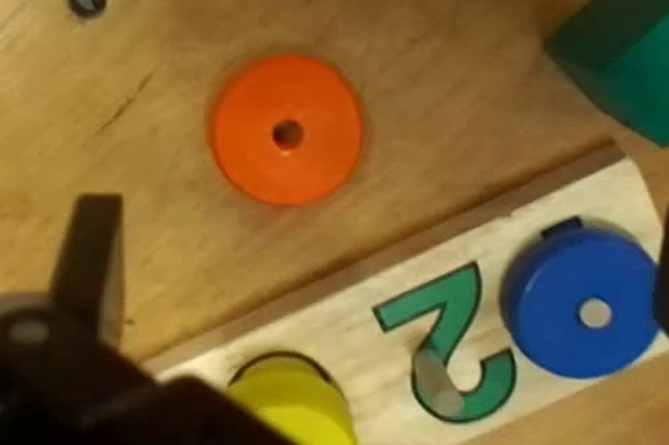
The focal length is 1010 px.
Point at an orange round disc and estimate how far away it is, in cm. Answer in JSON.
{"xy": [286, 122], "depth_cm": 24.6}
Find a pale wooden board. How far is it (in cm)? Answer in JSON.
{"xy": [316, 322], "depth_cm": 25.1}
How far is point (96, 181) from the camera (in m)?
0.251
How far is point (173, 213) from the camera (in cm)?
25.4
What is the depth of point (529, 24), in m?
0.245
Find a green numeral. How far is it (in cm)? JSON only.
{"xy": [451, 294], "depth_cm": 24.9}
